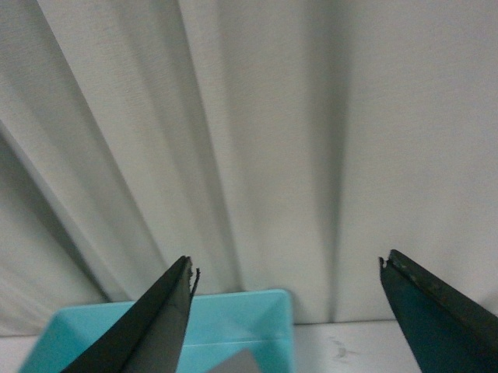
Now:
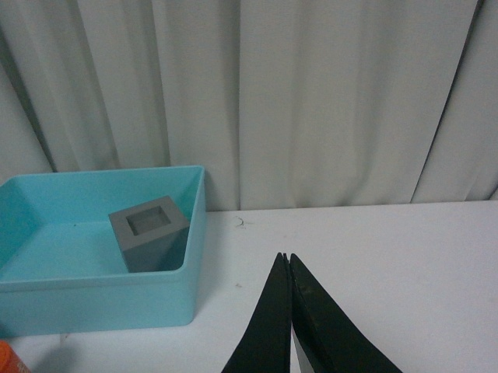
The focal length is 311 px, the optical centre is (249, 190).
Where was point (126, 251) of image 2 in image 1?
out of view
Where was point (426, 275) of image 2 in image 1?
out of view
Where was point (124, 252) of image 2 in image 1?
out of view
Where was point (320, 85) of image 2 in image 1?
[470, 184]
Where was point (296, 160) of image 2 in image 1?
hidden
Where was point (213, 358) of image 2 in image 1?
out of view
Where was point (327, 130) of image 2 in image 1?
[471, 235]
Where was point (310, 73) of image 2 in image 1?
[456, 171]
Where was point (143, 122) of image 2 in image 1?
[203, 250]
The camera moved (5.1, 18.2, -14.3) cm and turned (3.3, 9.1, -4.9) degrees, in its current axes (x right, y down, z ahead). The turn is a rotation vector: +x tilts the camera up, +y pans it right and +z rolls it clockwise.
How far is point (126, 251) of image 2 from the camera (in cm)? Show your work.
Match in image 1: out of view, so can't triangulate
Depth ~ 37.8 cm
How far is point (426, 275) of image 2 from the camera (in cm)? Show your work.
Match in image 1: out of view, so can't triangulate
Depth ~ 44.4 cm
